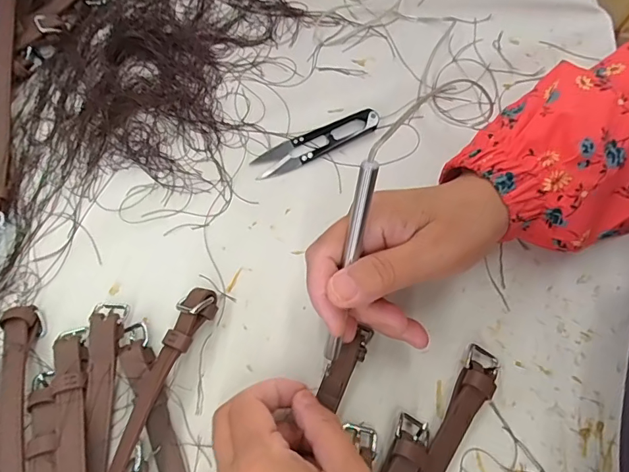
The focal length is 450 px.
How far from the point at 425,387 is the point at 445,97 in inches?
8.73

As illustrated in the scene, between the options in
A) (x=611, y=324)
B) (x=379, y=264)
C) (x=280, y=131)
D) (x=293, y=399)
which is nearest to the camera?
(x=379, y=264)

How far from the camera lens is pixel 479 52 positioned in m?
0.376

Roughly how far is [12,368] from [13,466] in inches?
2.26

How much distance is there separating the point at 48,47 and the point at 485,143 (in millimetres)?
366

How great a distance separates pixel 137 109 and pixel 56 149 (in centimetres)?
7.1

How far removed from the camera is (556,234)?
276 mm

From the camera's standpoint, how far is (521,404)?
0.280 metres

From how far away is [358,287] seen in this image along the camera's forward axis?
0.229 metres

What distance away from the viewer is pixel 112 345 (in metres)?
0.280

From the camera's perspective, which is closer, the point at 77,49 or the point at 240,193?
the point at 240,193

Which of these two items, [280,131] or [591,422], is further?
[280,131]

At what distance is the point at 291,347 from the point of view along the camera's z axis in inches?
11.85

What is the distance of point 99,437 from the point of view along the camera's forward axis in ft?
0.876

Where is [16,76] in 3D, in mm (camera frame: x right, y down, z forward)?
(-245, -131, 366)

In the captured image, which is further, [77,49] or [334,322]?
[77,49]

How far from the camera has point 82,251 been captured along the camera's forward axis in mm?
325

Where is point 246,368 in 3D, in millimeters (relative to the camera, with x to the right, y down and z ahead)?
(-45, 87, 296)

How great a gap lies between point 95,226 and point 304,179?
0.158 m

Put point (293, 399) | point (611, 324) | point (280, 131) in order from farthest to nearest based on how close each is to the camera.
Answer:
point (280, 131), point (611, 324), point (293, 399)

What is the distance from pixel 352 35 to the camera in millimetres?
388

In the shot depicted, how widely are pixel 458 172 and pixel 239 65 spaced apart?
0.208 m

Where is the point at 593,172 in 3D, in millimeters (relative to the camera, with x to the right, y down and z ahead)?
(156, -36, 256)
